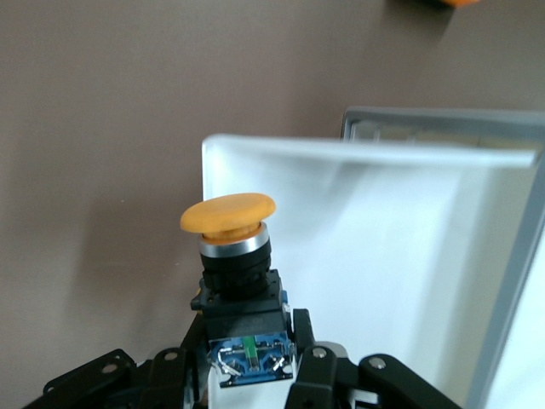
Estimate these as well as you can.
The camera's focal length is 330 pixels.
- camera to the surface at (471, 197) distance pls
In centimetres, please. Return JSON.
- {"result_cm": 21.3}
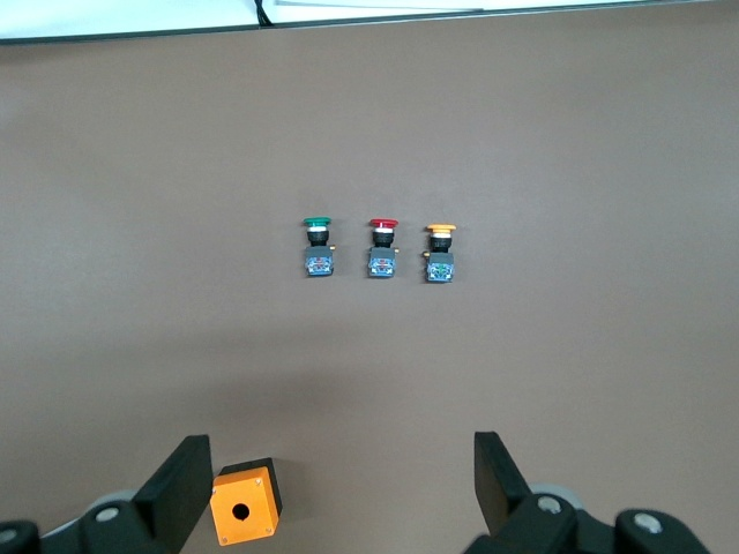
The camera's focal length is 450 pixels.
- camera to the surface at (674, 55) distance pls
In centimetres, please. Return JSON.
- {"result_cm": 62.6}
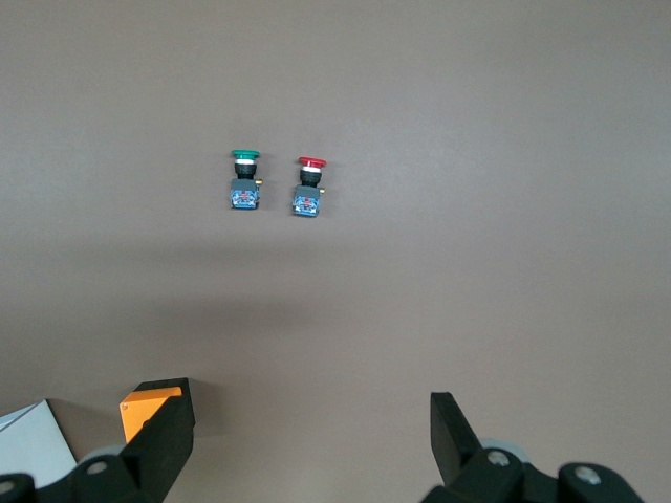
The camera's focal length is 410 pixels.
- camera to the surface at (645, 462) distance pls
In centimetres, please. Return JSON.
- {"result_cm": 64.4}
